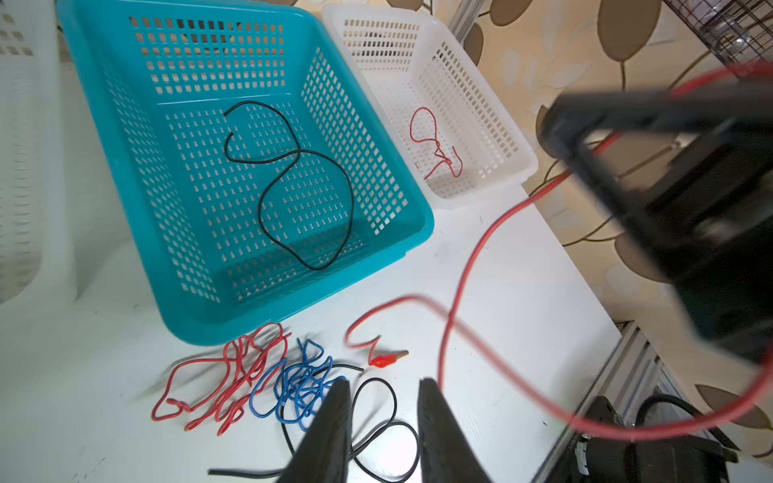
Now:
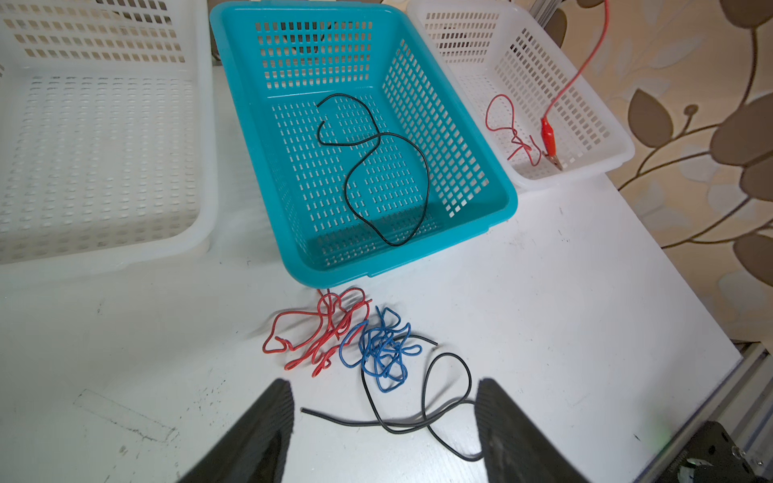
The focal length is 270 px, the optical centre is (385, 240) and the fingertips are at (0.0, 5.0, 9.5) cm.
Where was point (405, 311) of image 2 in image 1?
[329, 339]
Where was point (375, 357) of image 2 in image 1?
[295, 399]
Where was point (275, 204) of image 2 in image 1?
[153, 249]
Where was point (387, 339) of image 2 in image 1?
[306, 377]
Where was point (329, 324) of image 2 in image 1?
[238, 370]
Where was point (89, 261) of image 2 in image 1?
out of view
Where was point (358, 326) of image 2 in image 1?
[274, 367]
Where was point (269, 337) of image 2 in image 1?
[160, 401]
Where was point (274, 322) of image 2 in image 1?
[170, 377]
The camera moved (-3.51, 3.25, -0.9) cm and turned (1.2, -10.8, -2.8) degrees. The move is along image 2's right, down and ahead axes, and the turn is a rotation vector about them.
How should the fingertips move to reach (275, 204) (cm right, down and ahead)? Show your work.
Match in image 1: (153, 249)
Lens distortion: small
Without the rotation = (153, 249) rotated by (-1.2, 10.8, 2.8) degrees = (230, 244)
Shift in x = 230 - 275 = -45 px
Pixels from centre = 230 - 385 = -155 px
Depth = (focal length × move right - pixels from centre × move ahead) / shift = (270 × (-3.51) - (-155) × (-0.9)) / (-45) = (-947.7 - 139.5) / (-45) = -1087.2 / (-45) = 24.2 cm
Right of the camera ≈ -9.9 cm
Down from the camera ≈ -3.0 cm
From the fingertips = (right, down, depth) - fingertips = (-9.9, -3.0, 24.2) - (0.0, 5.0, 9.5) = (-9.9, -8.0, 14.7) cm
Is that point where the fingertips would close? no
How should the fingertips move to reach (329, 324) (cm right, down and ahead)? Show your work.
Match in image 1: (238, 370)
Lens distortion: small
Without the rotation = (238, 370) rotated by (-1.2, 10.8, 2.8) degrees = (292, 361)
Shift in x = 292 - 329 = -37 px
Pixels from centre = 292 - 385 = -93 px
Depth = (focal length × move right - pixels from centre × move ahead) / shift = (270 × (-3.51) - (-93) × (-0.9)) / (-37) = (-947.7 - 83.7) / (-37) = -1031.4 / (-37) = 27.9 cm
Right of the camera ≈ -5.8 cm
Down from the camera ≈ 8.1 cm
From the fingertips = (right, down, depth) - fingertips = (-5.8, 8.1, 27.9) - (0.0, 5.0, 9.5) = (-5.8, 3.1, 18.4) cm
Is that point where the fingertips would close? no
